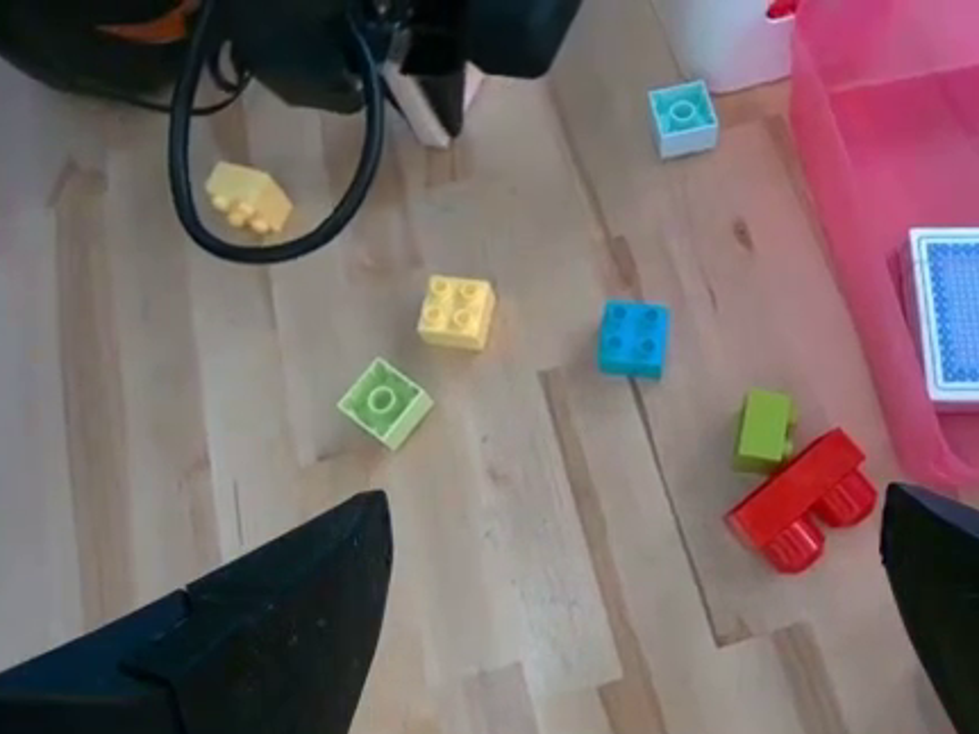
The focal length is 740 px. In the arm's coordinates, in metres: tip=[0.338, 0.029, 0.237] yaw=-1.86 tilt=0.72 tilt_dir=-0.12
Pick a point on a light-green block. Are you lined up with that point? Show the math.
Light-green block: pixel (385, 401)
Going straight down, the gripper lands at: (685, 628)
Offset right in the picture ≈ -0.145 m
Offset up in the picture ≈ 0.107 m
Picture right, in the arm's axes = (cos(yaw), sin(yaw)) = (cos(-1.86), sin(-1.86)) = (-0.285, -0.958)
Picture up, in the arm's axes = (-sin(yaw), cos(yaw)) = (0.958, -0.285)
Move = offset right × picture right + offset up × picture up = -0.145 × (-0.285, -0.958) + 0.107 × (0.958, -0.285) = (0.144, 0.108) m
Target = tip + move = (0.338, 0.029) + (0.144, 0.108) = (0.482, 0.137) m
Length of the move = √(0.144² + 0.108²) = 0.180 m
Lined up (within 0.02 m)? 0.180 ≥ 0.02, so no
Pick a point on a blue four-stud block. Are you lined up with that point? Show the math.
Blue four-stud block: pixel (637, 321)
Going straight down, the gripper lands at: (685, 628)
Offset right in the picture ≈ -0.018 m
Offset up in the picture ≈ 0.144 m
Picture right, in the arm's axes = (cos(yaw), sin(yaw)) = (cos(-1.86), sin(-1.86)) = (-0.285, -0.958)
Picture up, in the arm's axes = (-sin(yaw), cos(yaw)) = (0.958, -0.285)
Move = offset right × picture right + offset up × picture up = -0.018 × (-0.285, -0.958) + 0.144 × (0.958, -0.285) = (0.143, -0.024) m
Target = tip + move = (0.338, 0.029) + (0.143, -0.024) = (0.481, 0.005) m
Length of the move = √(0.143² + (-0.024)²) = 0.145 m
Lined up (within 0.02 m)? 0.145 ≥ 0.02, so no
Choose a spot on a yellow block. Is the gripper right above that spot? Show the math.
Yellow block: pixel (455, 326)
Going straight down, the gripper lands at: (685, 628)
Offset right in the picture ≈ -0.110 m
Offset up in the picture ≈ 0.146 m
Picture right, in the arm's axes = (cos(yaw), sin(yaw)) = (cos(-1.86), sin(-1.86)) = (-0.285, -0.958)
Picture up, in the arm's axes = (-sin(yaw), cos(yaw)) = (0.958, -0.285)
Move = offset right × picture right + offset up × picture up = -0.110 × (-0.285, -0.958) + 0.146 × (0.958, -0.285) = (0.171, 0.064) m
Target = tip + move = (0.338, 0.029) + (0.171, 0.064) = (0.509, 0.093) m
Length of the move = √(0.171² + 0.064²) = 0.183 m
Lined up (within 0.02 m)? 0.183 ≥ 0.02, so no
